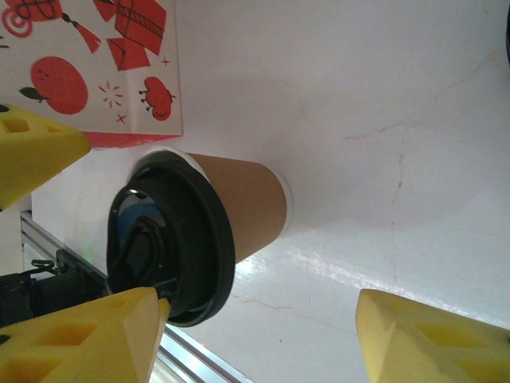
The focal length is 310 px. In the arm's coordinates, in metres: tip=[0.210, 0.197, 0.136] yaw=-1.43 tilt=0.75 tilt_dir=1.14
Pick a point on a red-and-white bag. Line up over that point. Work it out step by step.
Red-and-white bag: at (88, 72)
Going straight down, the gripper lands at: (383, 232)
Gap right in the image ≈ -0.189 m
Gap up in the image ≈ 0.111 m
Image right, in the arm's axes = (cos(yaw), sin(yaw)) = (cos(-1.43), sin(-1.43)) = (0.140, -0.990)
Image up, in the arm's axes = (-sin(yaw), cos(yaw)) = (0.990, 0.140)
Move = gap right × image right + gap up × image up = -0.189 × (0.140, -0.990) + 0.111 × (0.990, 0.140) = (0.083, 0.203) m
New position = tip + move = (0.210, 0.197) + (0.083, 0.203) = (0.293, 0.400) m
Length of the move = √(0.083² + 0.203²) = 0.219 m
Already lined up (within 0.02 m)? 0.219 ≥ 0.02, so no
